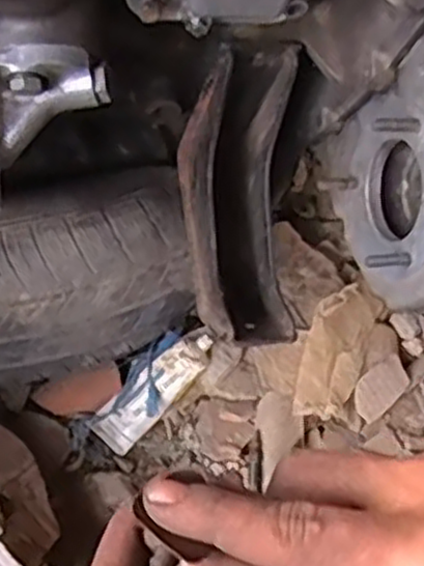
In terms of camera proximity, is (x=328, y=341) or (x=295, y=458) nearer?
(x=295, y=458)

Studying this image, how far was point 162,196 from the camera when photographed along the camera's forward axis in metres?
0.621

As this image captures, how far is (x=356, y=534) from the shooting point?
0.703 feet

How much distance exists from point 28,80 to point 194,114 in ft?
0.596

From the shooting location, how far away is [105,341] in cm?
64.8

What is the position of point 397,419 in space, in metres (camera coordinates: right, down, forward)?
(0.172, 0.127, 0.716)

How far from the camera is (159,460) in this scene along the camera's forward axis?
26.84 inches

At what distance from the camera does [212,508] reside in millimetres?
223

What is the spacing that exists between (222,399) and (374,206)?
246 millimetres

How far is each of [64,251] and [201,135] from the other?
0.442ft

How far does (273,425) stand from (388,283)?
0.217 m

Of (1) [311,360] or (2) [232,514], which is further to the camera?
(1) [311,360]

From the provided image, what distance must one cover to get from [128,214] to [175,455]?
0.227 metres

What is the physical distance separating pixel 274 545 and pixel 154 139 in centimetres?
48.1

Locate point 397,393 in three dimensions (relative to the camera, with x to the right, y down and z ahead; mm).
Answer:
(175, 104, 727)

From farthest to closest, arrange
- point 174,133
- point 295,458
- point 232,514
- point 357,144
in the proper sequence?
1. point 174,133
2. point 357,144
3. point 295,458
4. point 232,514

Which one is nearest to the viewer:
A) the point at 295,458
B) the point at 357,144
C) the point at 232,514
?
the point at 232,514

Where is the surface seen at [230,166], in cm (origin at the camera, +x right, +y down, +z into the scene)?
(1.6, -9.7, 64.8)

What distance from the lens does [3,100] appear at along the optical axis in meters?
0.460

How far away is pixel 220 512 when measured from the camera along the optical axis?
0.730ft

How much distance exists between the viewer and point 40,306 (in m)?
0.587

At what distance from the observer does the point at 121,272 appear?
0.609 meters

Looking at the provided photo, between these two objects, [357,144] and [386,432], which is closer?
[357,144]
